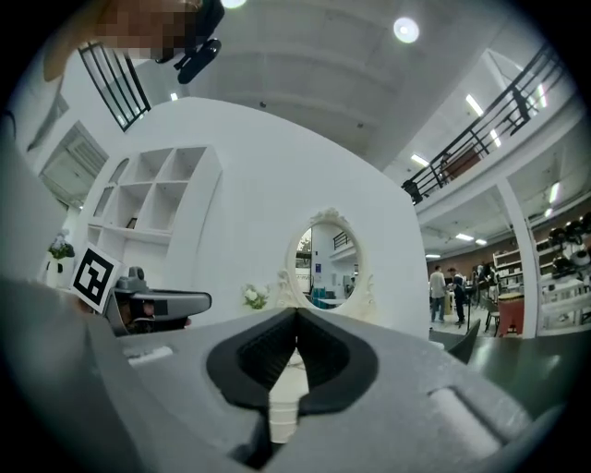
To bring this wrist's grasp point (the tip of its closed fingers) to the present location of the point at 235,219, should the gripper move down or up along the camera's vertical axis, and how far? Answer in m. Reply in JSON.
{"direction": "up", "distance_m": 0.170}

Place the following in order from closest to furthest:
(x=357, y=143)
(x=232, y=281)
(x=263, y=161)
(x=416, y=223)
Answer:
(x=232, y=281), (x=263, y=161), (x=416, y=223), (x=357, y=143)

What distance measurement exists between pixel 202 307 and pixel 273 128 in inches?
64.49

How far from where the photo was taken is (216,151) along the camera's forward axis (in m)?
1.02

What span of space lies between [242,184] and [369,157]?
5421mm

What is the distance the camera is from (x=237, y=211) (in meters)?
0.89

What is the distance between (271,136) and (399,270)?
1668 mm

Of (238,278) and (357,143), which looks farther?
(357,143)

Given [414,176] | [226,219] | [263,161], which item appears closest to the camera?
[226,219]

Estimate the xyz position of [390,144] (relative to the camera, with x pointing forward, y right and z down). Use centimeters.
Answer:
(361.5, 308.5, -307.2)

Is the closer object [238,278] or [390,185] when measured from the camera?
[238,278]

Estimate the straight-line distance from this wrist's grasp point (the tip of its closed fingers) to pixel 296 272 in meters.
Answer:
0.72

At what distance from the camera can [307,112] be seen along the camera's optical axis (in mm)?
3474

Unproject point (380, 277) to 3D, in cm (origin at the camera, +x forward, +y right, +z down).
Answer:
(89.7, 60.4, 29.2)

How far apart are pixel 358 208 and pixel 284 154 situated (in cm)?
78.3

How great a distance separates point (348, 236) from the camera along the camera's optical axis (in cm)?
98.1

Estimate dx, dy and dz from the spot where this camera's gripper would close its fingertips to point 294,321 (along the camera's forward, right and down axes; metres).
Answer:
(-0.006, 0.005, 0.014)

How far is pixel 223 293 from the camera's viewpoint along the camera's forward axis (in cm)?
71.9

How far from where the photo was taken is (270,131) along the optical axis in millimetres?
1207

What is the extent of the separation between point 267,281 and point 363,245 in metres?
0.70

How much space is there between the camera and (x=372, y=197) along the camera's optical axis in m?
1.14

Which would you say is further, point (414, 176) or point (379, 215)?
point (414, 176)

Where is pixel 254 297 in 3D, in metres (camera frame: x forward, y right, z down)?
(0.613, -0.201, 0.283)

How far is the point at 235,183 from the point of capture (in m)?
0.95

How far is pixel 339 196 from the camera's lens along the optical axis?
1062 millimetres

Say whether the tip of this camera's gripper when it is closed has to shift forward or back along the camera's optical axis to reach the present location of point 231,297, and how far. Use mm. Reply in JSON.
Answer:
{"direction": "forward", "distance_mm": 611}

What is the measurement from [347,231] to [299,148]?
89.4cm
